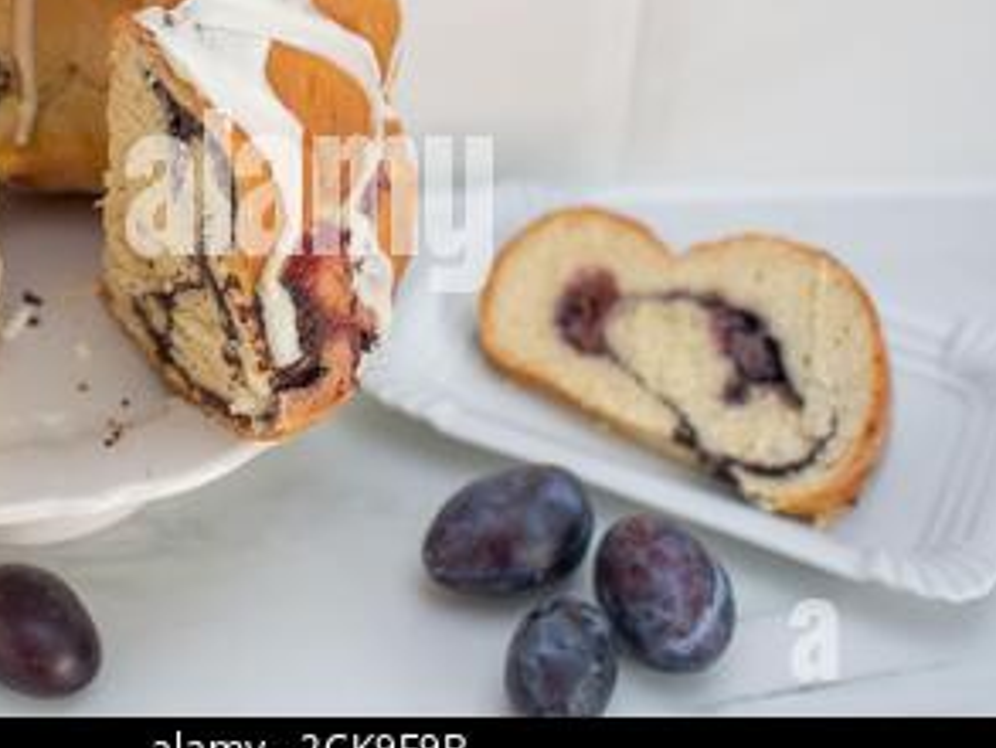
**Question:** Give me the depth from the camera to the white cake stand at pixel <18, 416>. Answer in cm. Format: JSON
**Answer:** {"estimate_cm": 89.2}

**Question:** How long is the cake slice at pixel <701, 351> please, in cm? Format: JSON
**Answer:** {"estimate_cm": 13.7}

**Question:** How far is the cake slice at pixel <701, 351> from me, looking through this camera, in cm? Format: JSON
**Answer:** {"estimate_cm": 96.1}

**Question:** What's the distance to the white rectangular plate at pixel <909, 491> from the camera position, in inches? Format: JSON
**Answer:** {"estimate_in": 36.7}

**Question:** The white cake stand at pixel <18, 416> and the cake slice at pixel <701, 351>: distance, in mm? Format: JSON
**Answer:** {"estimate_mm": 226}

